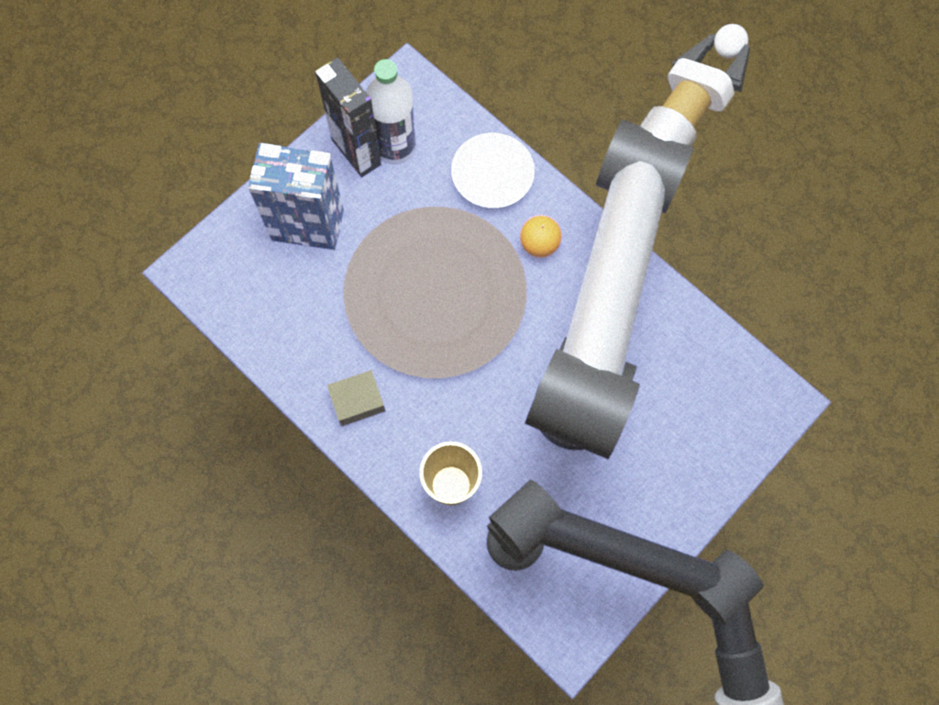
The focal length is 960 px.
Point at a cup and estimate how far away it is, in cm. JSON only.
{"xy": [450, 473], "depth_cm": 133.1}
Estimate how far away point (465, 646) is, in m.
2.122
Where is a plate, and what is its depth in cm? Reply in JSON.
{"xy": [435, 292], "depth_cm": 141.1}
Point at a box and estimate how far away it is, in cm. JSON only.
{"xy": [349, 117], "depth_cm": 130.2}
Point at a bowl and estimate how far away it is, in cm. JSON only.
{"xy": [492, 170], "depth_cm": 147.2}
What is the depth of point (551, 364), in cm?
102.4
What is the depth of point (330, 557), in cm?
217.6
